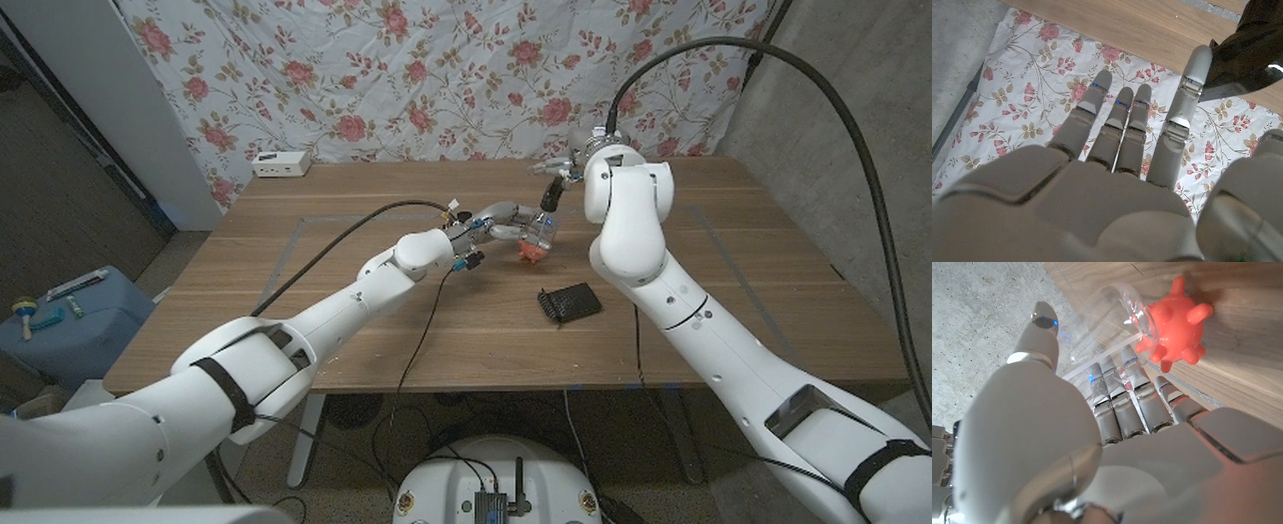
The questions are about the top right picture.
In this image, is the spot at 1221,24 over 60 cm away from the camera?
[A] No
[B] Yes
[A] No
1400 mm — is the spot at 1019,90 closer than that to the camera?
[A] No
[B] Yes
[B] Yes
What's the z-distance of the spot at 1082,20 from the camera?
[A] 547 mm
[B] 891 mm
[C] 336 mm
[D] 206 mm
[A] 547 mm
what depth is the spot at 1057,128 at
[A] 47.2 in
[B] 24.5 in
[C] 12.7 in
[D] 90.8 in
[B] 24.5 in
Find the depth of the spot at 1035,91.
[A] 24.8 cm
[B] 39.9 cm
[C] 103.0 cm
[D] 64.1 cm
[D] 64.1 cm
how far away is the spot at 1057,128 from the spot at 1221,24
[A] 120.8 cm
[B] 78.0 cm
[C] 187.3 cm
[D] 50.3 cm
[D] 50.3 cm
